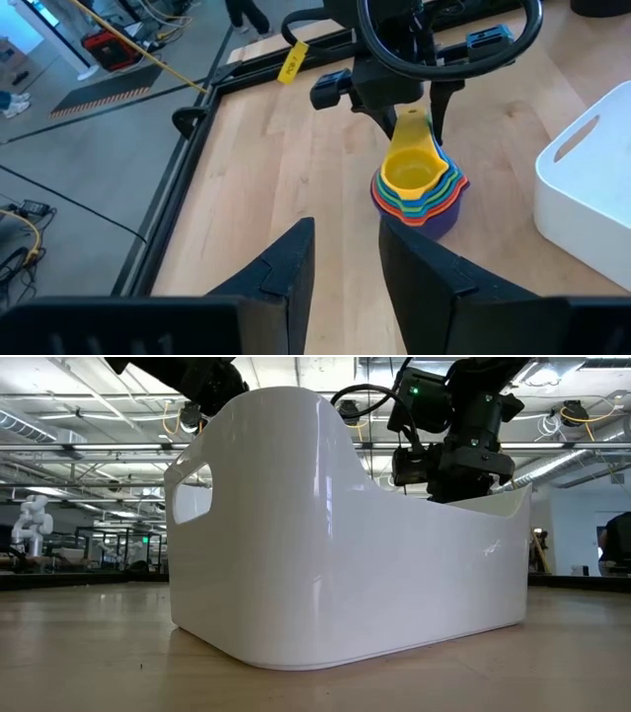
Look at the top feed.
the stacked measuring cups seen at (x=419, y=187) L-R distance from jaws = 7.7 cm right.
TCP to the stacked measuring cups seen at (x=419, y=187) along tool axis = 16.1 cm.
